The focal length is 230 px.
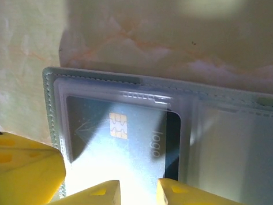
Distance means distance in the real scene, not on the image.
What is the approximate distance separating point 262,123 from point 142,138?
4.2cm

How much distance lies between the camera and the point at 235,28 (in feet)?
0.238

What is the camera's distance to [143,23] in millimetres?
89

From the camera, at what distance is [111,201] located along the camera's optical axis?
71 millimetres

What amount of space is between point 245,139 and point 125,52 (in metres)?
0.057

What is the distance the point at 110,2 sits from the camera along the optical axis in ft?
0.309

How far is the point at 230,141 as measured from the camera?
2.98 inches

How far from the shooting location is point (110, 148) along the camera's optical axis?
0.100 metres

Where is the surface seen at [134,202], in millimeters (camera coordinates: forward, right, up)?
(107, -1, -48)

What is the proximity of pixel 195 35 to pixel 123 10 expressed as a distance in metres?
0.032

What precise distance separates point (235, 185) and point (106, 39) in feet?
0.256

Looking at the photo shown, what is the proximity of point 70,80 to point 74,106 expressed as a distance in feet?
0.039

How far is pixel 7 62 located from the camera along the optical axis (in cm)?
14.7

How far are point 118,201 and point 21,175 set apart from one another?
0.040 metres

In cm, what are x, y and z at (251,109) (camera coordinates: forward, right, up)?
(7.1, 3.7, -0.2)

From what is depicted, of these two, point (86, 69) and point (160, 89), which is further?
point (86, 69)

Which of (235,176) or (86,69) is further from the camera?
(86,69)

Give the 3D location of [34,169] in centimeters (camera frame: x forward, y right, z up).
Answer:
(9.5, -4.3, -2.8)

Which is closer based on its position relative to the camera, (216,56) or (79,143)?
(216,56)

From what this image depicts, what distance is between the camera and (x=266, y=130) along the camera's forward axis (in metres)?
0.071

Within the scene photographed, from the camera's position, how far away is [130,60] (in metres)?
0.097
